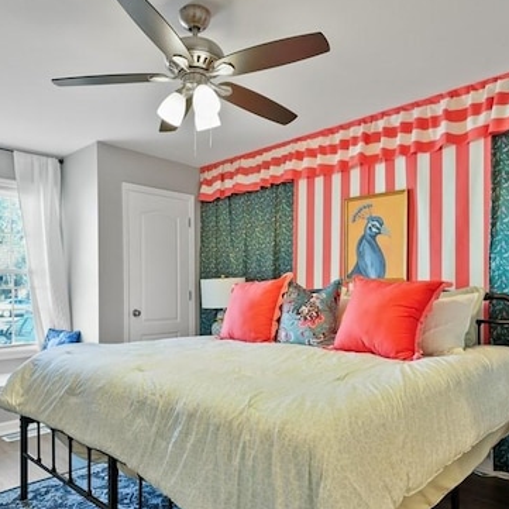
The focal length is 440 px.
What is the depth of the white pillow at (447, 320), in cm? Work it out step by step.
Edge pixels: (478, 293), (423, 355)
True size ~ 43.5 cm
Apparent size = sqrt((478 - 423)**2 + (355 - 293)**2) = 83 px
Depth = focal length * true size / apparent size = 440 * 43.5 / 83 = 230.6 cm
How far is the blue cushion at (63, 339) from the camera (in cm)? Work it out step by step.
Edge pixels: (43, 343), (81, 335)
True size ~ 34.4 cm
Apparent size = sqrt((81 - 43)**2 + (343 - 335)**2) = 39 px
Depth = focal length * true size / apparent size = 440 * 34.4 / 39 = 388.1 cm
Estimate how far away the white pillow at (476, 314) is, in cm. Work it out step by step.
Edge pixels: (464, 286), (464, 347)
True size ~ 35.1 cm
Apparent size = 347 - 286 = 61 px
Depth = focal length * true size / apparent size = 440 * 35.1 / 61 = 253.2 cm
